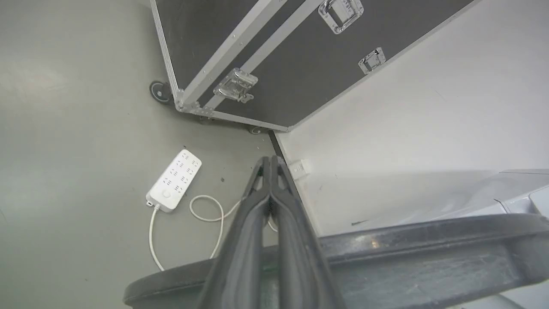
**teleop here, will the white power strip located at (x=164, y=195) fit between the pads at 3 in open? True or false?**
false

